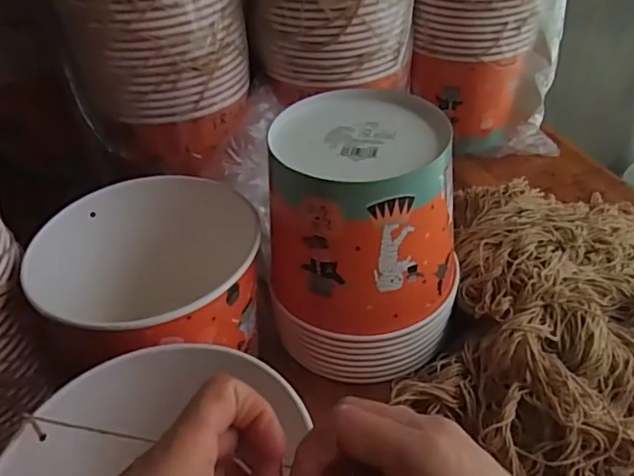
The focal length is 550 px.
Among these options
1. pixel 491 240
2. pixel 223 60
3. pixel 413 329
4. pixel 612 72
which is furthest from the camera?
pixel 612 72

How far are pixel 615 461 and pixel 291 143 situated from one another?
0.305m

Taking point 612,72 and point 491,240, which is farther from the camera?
point 612,72

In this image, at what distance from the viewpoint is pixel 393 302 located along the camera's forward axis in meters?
0.407

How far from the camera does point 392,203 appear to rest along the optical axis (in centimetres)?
36.2

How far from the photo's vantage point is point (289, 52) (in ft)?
1.878

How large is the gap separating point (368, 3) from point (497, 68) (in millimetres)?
179

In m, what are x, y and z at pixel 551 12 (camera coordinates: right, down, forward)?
(0.250, -0.238, 0.595)

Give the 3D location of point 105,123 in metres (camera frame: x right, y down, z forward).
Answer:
(-0.199, -0.107, 0.548)

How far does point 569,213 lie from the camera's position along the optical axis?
1.728ft

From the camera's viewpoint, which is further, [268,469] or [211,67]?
[211,67]

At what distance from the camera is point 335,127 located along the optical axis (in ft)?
1.379

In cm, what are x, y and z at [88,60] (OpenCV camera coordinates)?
(-20.2, -15.7, 51.7)

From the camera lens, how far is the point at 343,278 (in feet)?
1.293

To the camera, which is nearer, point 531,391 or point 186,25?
point 531,391

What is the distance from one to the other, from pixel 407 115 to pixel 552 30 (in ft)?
0.962

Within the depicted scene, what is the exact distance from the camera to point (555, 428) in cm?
36.0

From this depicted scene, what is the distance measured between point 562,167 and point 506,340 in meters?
0.350

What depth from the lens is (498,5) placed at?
57.6cm

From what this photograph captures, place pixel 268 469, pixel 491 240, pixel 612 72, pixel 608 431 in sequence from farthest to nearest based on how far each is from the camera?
1. pixel 612 72
2. pixel 491 240
3. pixel 608 431
4. pixel 268 469

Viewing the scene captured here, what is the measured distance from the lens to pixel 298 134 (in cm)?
40.9

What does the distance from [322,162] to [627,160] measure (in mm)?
1136

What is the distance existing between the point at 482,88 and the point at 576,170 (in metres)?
0.153
